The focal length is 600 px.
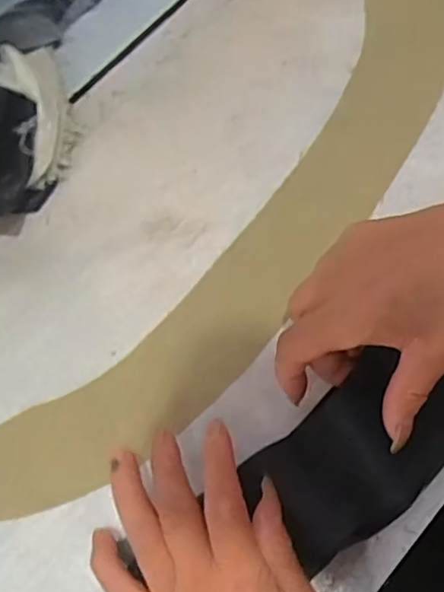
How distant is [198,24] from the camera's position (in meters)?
0.442

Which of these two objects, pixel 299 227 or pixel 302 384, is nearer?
pixel 302 384

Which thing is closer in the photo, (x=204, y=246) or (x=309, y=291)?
(x=309, y=291)

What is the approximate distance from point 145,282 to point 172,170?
0.079 metres

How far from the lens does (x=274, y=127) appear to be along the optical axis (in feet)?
1.335

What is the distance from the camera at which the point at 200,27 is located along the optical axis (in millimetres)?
442

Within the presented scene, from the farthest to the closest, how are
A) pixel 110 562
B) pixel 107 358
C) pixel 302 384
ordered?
pixel 107 358 > pixel 302 384 > pixel 110 562

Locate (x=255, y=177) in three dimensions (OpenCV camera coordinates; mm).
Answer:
(22, -73, 394)

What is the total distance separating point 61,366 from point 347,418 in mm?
166

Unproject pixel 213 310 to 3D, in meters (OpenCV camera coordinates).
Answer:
(-0.005, 0.010, 0.357)

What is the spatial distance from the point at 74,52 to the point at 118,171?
0.099 metres

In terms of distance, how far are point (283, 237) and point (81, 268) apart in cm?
12.3

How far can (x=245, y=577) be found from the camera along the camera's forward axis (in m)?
0.241

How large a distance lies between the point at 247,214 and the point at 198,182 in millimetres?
40

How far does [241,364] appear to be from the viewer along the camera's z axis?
13.71 inches

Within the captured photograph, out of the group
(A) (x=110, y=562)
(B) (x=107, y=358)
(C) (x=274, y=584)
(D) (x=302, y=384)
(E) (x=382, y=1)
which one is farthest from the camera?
(E) (x=382, y=1)

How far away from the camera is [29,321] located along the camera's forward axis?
368 mm

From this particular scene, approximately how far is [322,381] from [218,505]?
0.331 ft

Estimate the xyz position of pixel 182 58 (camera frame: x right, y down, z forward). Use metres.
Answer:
(-0.024, -0.155, 0.437)

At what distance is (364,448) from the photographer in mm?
298

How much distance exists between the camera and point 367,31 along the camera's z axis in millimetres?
430

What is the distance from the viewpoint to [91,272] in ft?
1.239
